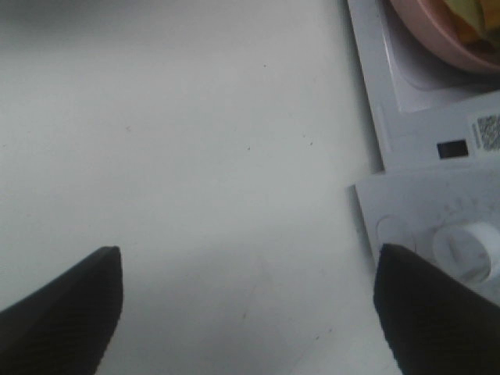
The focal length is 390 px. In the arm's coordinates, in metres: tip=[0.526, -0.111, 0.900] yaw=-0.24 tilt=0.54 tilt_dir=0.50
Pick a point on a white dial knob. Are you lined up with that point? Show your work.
White dial knob: at (469, 250)
Spot straight below the gripper: (150, 215)
Error right in the picture ≈ 0.154 m
Error up in the picture ≈ -0.013 m
Picture right, in the arm's axes = (cos(yaw), sin(yaw)) = (cos(-0.24), sin(-0.24)) = (0.971, -0.238)
Picture up, in the arm's axes = (-sin(yaw), cos(yaw)) = (0.238, 0.971)
Move = error right × picture right + error up × picture up = 0.154 × (0.971, -0.238) + (-0.013) × (0.238, 0.971) = (0.146, -0.049) m
Goal = tip + move = (0.526, -0.111) + (0.146, -0.049) = (0.672, -0.160) m
Distance to move = √(0.146² + (-0.049)²) = 0.154 m
Lined up (within 0.02 m)? 0.154 ≥ 0.02, so no
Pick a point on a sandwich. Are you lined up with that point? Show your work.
Sandwich: at (473, 16)
Spot straight below the gripper: (150, 215)
Error right in the picture ≈ 0.246 m
Error up in the picture ≈ 0.155 m
Picture right, in the arm's axes = (cos(yaw), sin(yaw)) = (cos(-0.24), sin(-0.24)) = (0.971, -0.238)
Picture up, in the arm's axes = (-sin(yaw), cos(yaw)) = (0.238, 0.971)
Move = error right × picture right + error up × picture up = 0.246 × (0.971, -0.238) + 0.155 × (0.238, 0.971) = (0.276, 0.092) m
Goal = tip + move = (0.526, -0.111) + (0.276, 0.092) = (0.802, -0.019) m
Distance to move = √(0.276² + 0.092²) = 0.291 m
Lined up (within 0.02 m)? 0.291 ≥ 0.02, so no
